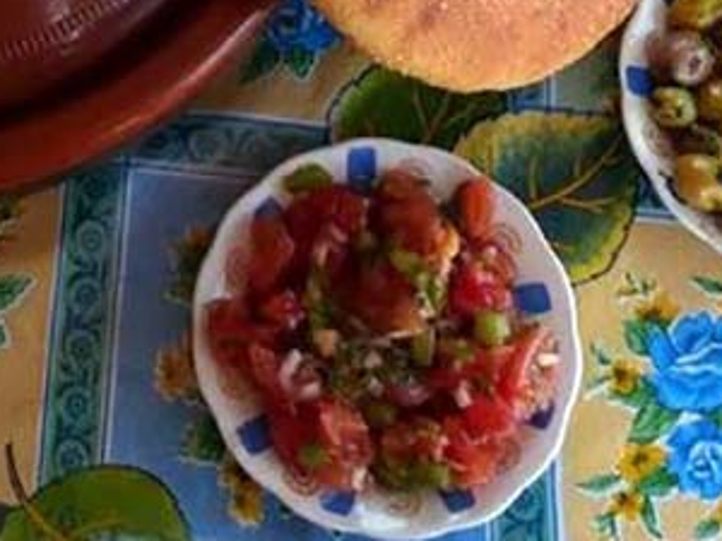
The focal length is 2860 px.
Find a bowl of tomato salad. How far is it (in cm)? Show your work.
Position in the image: (386, 342)
Edge pixels: (280, 169), (492, 515)
Span in pixels = sqrt((492 - 280)^2 + (515 - 169)^2) = 406 px
True span: about 13.9 cm
Distance = focal length * true span / span in pixels = 2860 * 13.9 / 406 = 97.9 cm
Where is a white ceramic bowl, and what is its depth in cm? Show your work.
Position in the image: (533, 299)
Edge pixels: (330, 145), (441, 530)
Span in pixels = sqrt((441 - 330)^2 + (530 - 145)^2) = 401 px
True span: about 13.9 cm
Distance = focal length * true span / span in pixels = 2860 * 13.9 / 401 = 99.1 cm
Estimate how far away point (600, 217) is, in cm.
104.1
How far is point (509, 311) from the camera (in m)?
0.99
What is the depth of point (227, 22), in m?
0.90
